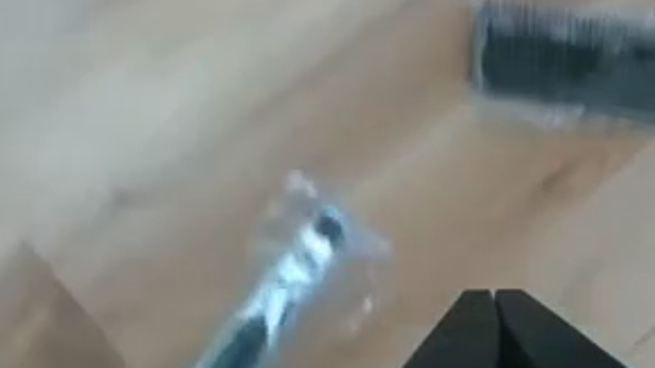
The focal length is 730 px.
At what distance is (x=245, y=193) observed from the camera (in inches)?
7.92

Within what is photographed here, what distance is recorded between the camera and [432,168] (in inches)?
8.13

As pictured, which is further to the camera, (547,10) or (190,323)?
(547,10)

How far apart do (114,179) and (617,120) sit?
0.144 m

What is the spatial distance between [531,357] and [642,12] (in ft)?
0.577

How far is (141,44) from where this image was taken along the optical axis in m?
0.204

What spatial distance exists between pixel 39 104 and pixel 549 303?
147mm

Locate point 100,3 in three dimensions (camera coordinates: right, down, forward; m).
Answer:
(-0.059, -0.048, 0.204)

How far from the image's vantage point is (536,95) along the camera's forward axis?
0.695 feet

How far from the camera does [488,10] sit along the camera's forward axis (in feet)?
0.702

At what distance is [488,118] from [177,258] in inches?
3.72

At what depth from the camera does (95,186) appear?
0.198 meters

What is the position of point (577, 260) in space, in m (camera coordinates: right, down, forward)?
(0.073, 0.023, 0.207)

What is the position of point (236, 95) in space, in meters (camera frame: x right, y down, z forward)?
(-0.024, -0.024, 0.204)

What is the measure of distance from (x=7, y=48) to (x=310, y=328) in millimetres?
106

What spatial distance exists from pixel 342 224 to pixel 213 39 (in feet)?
0.201

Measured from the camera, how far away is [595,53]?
215 millimetres

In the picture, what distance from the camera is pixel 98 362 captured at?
192mm

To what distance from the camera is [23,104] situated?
0.653ft
